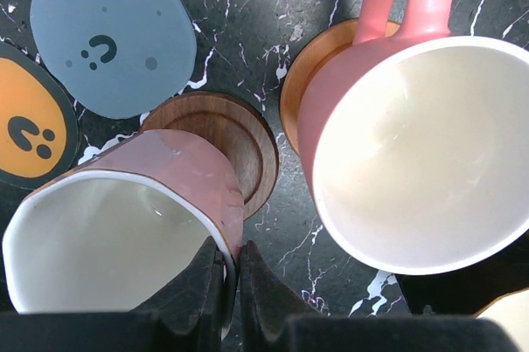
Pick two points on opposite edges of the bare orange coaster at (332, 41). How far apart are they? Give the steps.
True size ≈ 6.1 cm
Edge pixels: (284, 130), (336, 25)
Apparent size = √((336 - 284)² + (130 - 25)²) = 117 px
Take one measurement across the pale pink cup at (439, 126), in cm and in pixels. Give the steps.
True size ≈ 7.8 cm
Edge pixels: (360, 259), (492, 39)
Apparent size = √((492 - 360)² + (259 - 39)²) = 257 px
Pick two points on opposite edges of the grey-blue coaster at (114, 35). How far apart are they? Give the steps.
True size ≈ 8.8 cm
Edge pixels: (40, 54), (195, 54)
Apparent size = 195 - 40 = 155 px
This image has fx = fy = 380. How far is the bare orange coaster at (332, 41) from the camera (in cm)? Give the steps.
Distance from the camera = focal length · true size / apparent size = 380 · 6.1 / 117 = 19.8 cm
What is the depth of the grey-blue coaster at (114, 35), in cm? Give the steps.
Distance from the camera = focal length · true size / apparent size = 380 · 8.8 / 155 = 21.6 cm
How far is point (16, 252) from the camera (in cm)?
13.0
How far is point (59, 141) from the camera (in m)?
0.236
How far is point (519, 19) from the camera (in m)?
0.198
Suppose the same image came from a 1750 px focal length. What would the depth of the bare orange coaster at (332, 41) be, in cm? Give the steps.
Distance from the camera = focal length · true size / apparent size = 1750 · 6.1 / 117 = 91.2 cm
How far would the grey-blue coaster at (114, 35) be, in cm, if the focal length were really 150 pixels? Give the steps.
Distance from the camera = focal length · true size / apparent size = 150 · 8.8 / 155 = 8.5 cm
